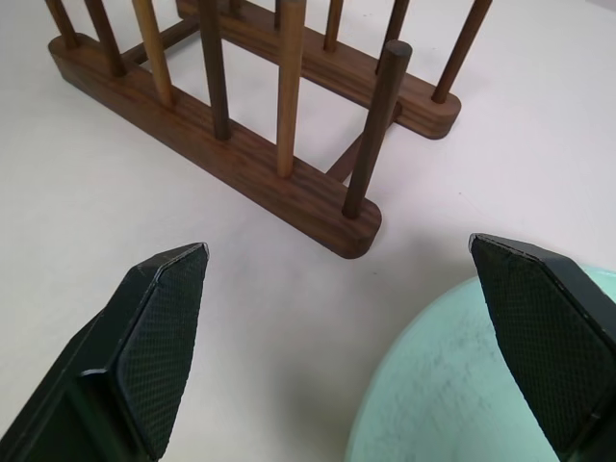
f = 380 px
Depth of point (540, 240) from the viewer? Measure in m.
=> 0.189
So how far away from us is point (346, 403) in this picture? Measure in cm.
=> 14.3
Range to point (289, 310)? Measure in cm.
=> 16.2
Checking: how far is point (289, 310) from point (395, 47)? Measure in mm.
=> 107
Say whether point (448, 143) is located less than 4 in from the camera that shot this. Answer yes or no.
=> No.
